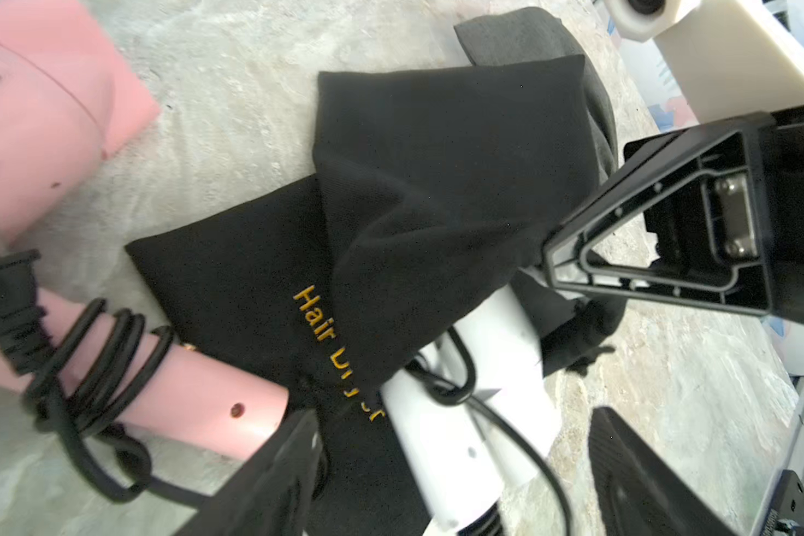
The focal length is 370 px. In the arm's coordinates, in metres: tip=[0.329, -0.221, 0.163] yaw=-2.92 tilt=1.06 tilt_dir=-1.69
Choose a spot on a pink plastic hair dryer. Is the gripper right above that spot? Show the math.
Pink plastic hair dryer: at (25, 124)
Going straight down, the gripper lands at: (321, 425)
Gap right in the image ≈ -0.146 m
Gap up in the image ≈ 0.099 m
Image right, in the arm's axes = (cos(yaw), sin(yaw)) = (cos(-2.92), sin(-2.92)) = (-0.976, -0.220)
Image up, in the arm's axes = (-sin(yaw), cos(yaw)) = (0.220, -0.976)
Move = gap right · image right + gap up · image up = -0.146 · (-0.976, -0.220) + 0.099 · (0.220, -0.976) = (0.164, -0.065) m
Target = tip + move = (0.329, -0.221) + (0.164, -0.065) = (0.493, -0.286) m
Distance to move = √(0.164² + (-0.065)²) = 0.176 m
Lined up (within 0.02 m)? 0.176 ≥ 0.02, so no
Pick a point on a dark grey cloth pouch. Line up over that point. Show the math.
Dark grey cloth pouch: at (513, 36)
Going straight down, the gripper lands at: (321, 425)
Gap right in the image ≈ 0.123 m
Gap up in the image ≈ 0.326 m
Image right, in the arm's axes = (cos(yaw), sin(yaw)) = (cos(-2.92), sin(-2.92)) = (-0.976, -0.220)
Image up, in the arm's axes = (-sin(yaw), cos(yaw)) = (0.220, -0.976)
Move = gap right · image right + gap up · image up = 0.123 · (-0.976, -0.220) + 0.326 · (0.220, -0.976) = (-0.048, -0.345) m
Target = tip + move = (0.329, -0.221) + (-0.048, -0.345) = (0.281, -0.566) m
Distance to move = √((-0.048)² + (-0.345)²) = 0.348 m
Already lined up (within 0.02 m)? 0.348 ≥ 0.02, so no
